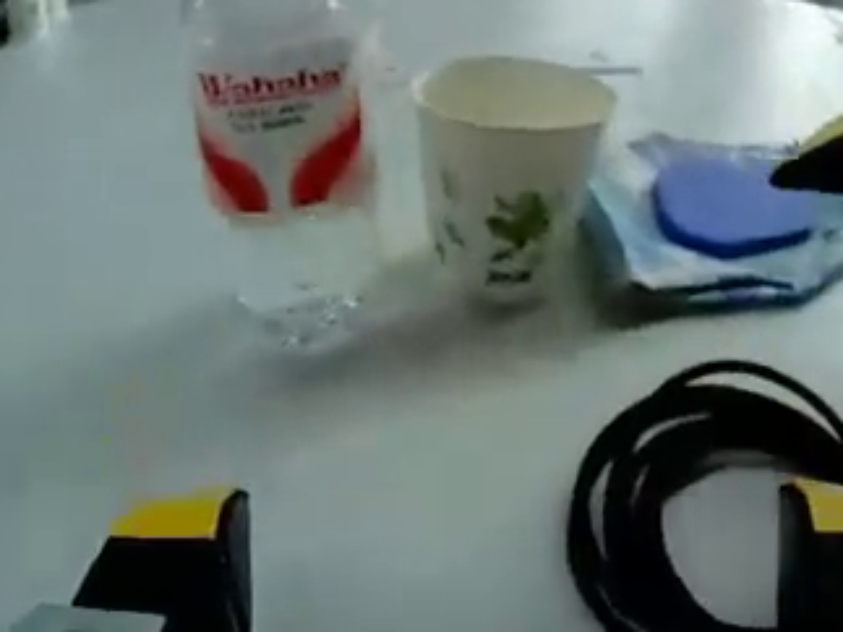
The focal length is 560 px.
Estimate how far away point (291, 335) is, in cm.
18.4
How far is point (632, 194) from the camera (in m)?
0.27
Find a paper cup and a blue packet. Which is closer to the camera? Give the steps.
Paper cup: at (510, 173), depth ≈ 17.1 cm
Blue packet: at (737, 207), depth ≈ 27.1 cm
Compare the depths: 17.1 < 27.1
Closer to the camera: paper cup
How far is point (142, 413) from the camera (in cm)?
15.6
